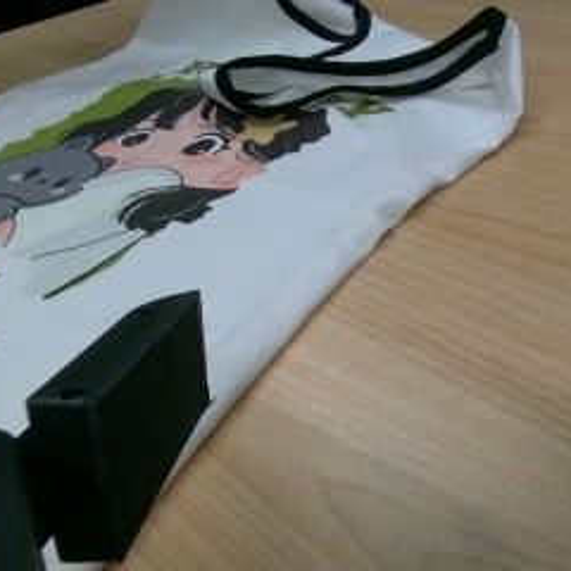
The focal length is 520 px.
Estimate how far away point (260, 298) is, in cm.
18.2
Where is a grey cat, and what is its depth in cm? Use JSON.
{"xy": [39, 177], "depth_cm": 26.6}
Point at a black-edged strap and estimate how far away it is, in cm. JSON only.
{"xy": [265, 86], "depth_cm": 30.0}
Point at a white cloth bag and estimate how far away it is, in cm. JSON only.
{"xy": [231, 198], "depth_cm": 23.4}
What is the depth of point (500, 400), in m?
0.145
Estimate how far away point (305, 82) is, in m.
0.300
